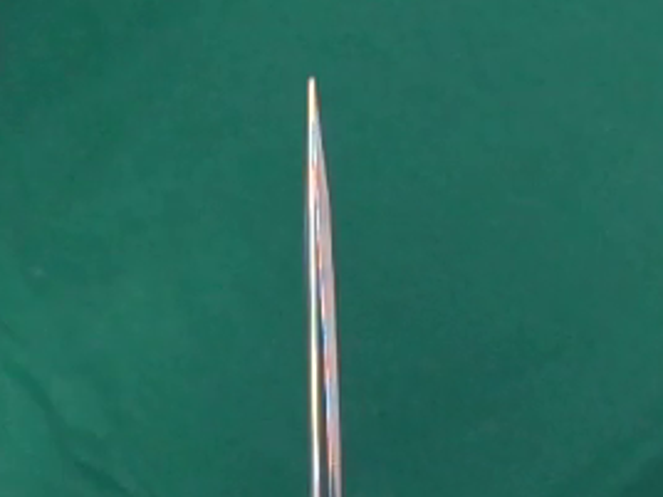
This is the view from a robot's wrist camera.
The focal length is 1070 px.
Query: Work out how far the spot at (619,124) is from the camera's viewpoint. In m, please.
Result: 0.401
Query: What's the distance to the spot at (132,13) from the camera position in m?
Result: 0.443
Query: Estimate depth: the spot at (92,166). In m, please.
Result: 0.421
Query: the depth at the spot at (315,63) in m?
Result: 0.425
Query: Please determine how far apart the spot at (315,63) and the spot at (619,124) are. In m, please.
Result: 0.118
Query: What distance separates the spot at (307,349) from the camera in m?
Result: 0.384
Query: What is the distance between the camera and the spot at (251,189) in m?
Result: 0.409
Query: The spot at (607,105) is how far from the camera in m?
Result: 0.404
